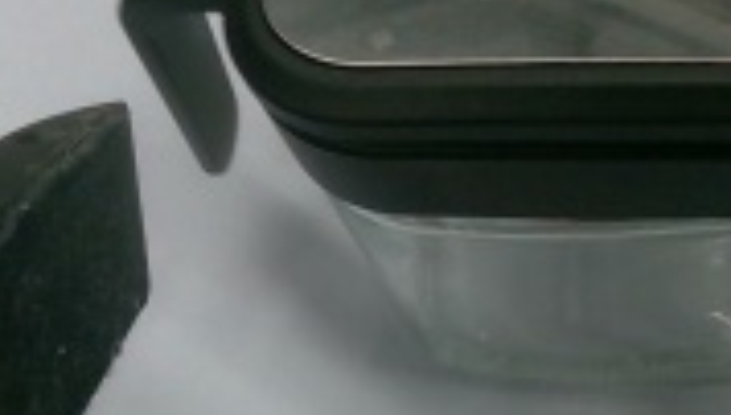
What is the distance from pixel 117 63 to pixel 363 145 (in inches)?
5.49

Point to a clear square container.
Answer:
(597, 39)

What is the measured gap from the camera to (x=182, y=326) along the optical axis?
0.176 meters

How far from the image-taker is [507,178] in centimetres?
8.7

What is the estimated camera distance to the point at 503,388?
155 millimetres

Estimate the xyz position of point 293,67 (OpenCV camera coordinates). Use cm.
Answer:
(-0.7, -1.3, 8.6)

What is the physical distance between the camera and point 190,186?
0.623 ft

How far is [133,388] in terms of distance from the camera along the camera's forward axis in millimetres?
173

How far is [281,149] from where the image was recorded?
18.9 centimetres

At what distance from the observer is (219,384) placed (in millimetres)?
169

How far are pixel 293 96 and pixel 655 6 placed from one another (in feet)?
0.115

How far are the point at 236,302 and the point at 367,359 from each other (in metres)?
0.029

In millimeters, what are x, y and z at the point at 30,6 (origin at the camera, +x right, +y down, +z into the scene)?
(-82, -50, 226)

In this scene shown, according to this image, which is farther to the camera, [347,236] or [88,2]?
[88,2]

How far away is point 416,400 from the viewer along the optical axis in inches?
6.24

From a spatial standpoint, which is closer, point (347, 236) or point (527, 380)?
point (527, 380)

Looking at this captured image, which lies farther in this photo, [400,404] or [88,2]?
[88,2]
